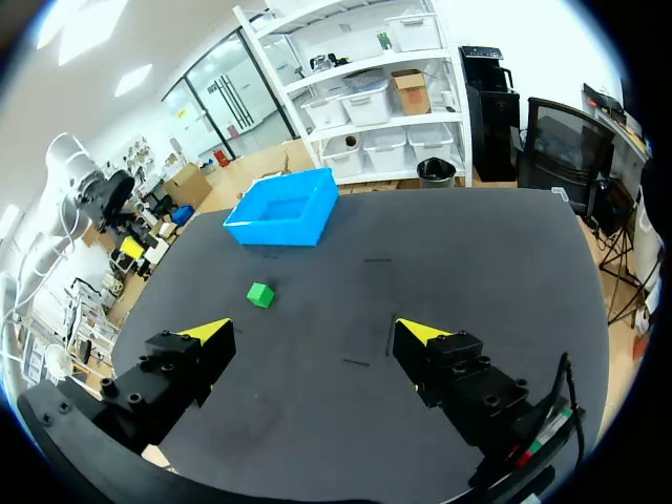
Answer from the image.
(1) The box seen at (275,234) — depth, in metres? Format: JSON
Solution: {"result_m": 0.429}
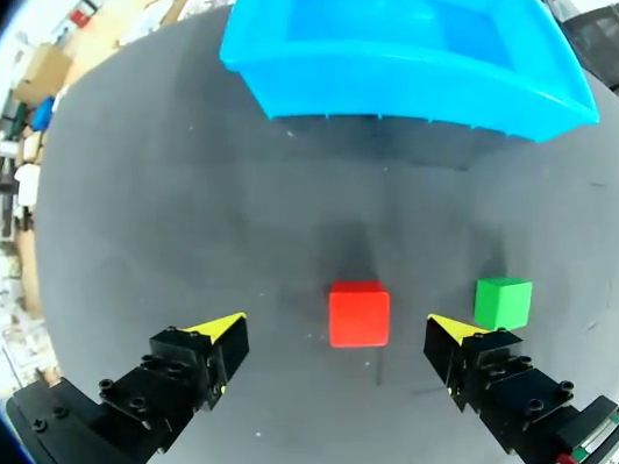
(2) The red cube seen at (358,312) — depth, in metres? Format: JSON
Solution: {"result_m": 0.115}
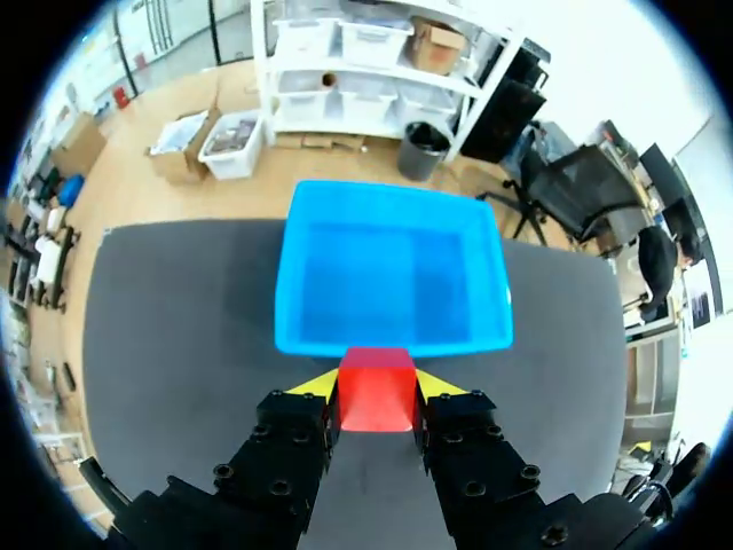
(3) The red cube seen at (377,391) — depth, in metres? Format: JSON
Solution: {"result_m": 0.112}
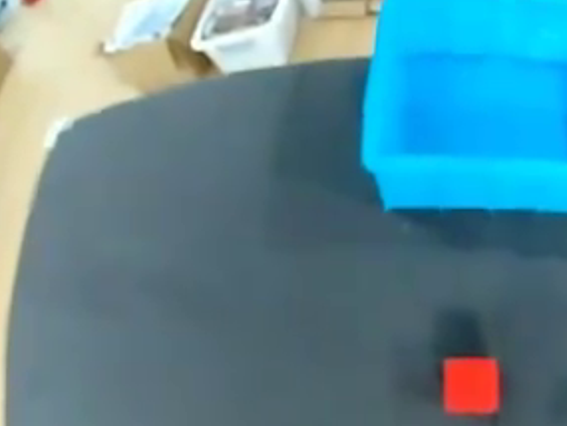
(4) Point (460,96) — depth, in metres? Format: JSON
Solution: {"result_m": 0.309}
